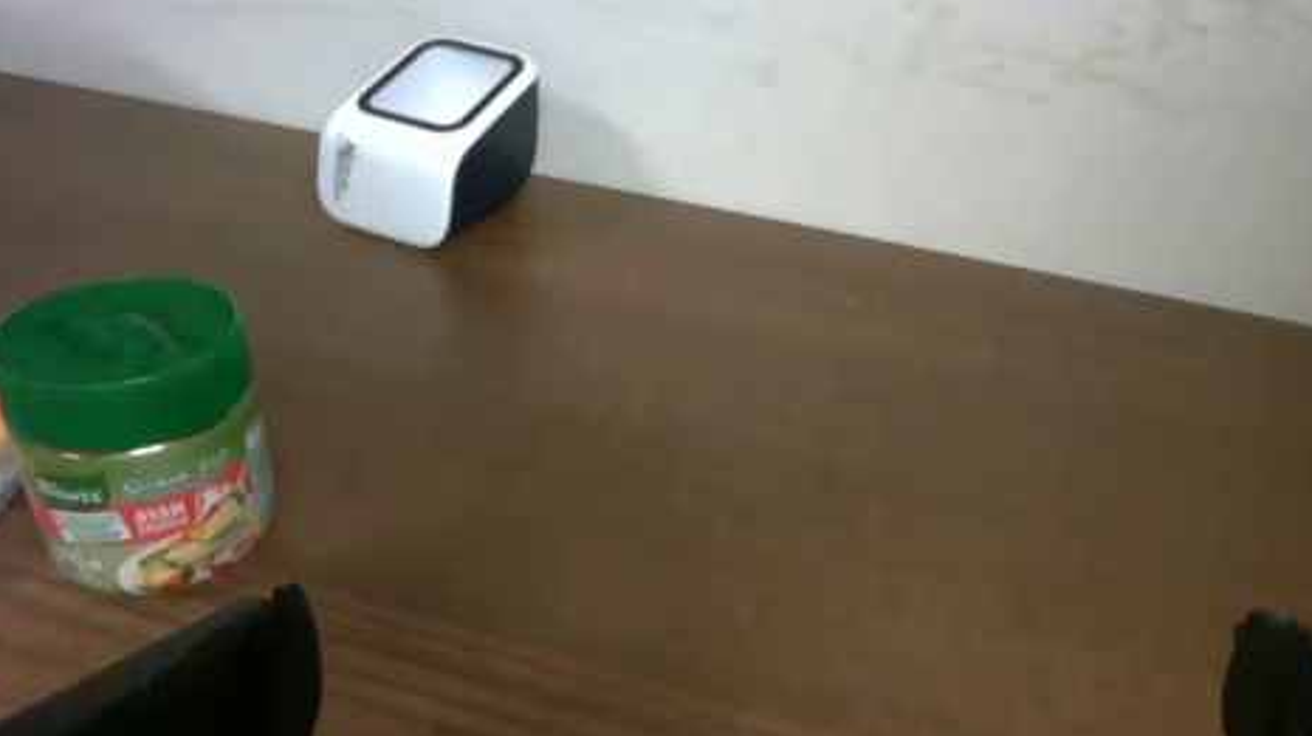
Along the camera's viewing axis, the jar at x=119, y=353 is 0.267 metres out.
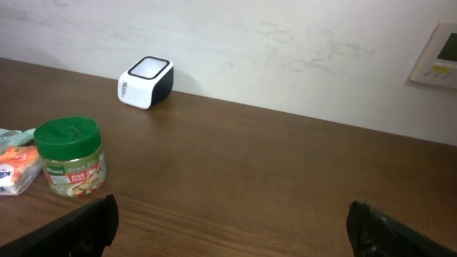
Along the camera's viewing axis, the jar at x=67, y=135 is 0.267 metres out.
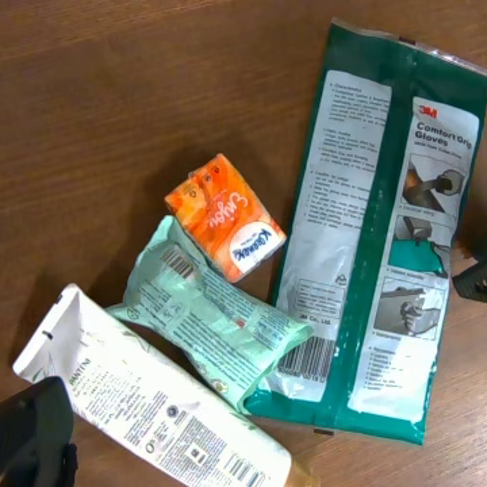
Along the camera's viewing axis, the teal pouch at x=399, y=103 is 0.336 metres out.
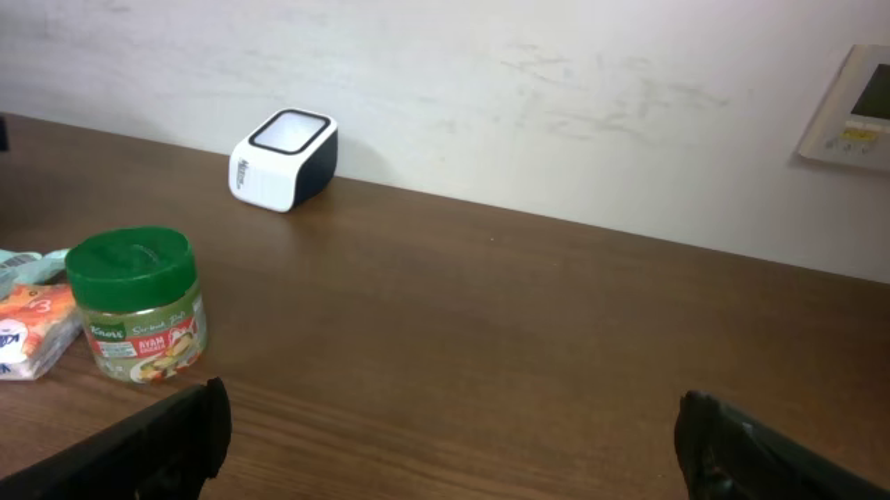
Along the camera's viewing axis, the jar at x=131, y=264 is 0.267 metres out.
